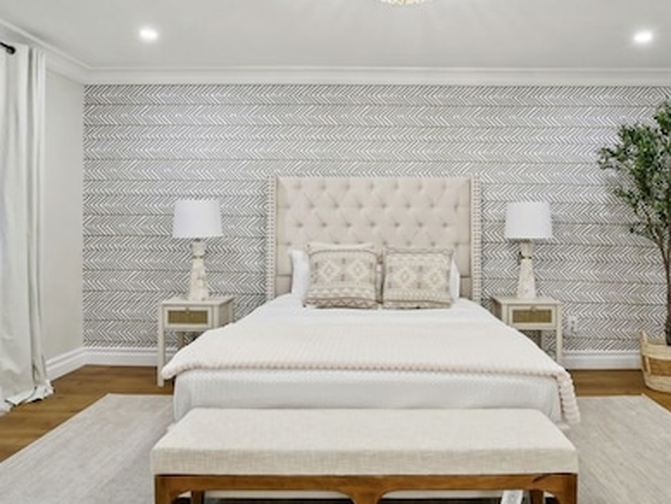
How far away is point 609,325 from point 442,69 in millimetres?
2595

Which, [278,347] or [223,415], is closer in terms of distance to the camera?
[223,415]

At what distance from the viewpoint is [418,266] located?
155 inches

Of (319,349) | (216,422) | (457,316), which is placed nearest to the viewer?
(216,422)

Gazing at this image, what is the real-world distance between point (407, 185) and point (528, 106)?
1250 millimetres

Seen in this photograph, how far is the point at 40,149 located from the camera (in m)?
4.06

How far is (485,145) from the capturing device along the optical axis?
4541mm

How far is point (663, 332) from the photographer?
14.7ft

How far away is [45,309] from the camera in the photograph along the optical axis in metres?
4.40

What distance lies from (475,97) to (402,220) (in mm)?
1230

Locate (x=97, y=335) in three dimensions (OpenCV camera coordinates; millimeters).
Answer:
(-2039, 714, 4895)

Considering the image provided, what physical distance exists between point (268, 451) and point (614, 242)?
12.4ft

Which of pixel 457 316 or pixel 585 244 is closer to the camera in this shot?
pixel 457 316

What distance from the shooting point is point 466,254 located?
14.6ft

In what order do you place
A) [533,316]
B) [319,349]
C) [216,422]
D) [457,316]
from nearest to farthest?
[216,422] → [319,349] → [457,316] → [533,316]

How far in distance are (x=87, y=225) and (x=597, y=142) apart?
4.43m

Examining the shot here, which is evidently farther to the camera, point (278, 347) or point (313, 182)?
point (313, 182)

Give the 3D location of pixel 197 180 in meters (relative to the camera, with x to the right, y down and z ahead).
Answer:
(-1.17, -0.62, 4.75)

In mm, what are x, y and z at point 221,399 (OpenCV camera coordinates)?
(-472, 618, 2364)

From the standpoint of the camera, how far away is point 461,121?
4.55 m

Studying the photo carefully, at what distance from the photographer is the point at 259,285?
15.5 ft

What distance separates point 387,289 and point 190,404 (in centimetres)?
187

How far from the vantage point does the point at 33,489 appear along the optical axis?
2646mm
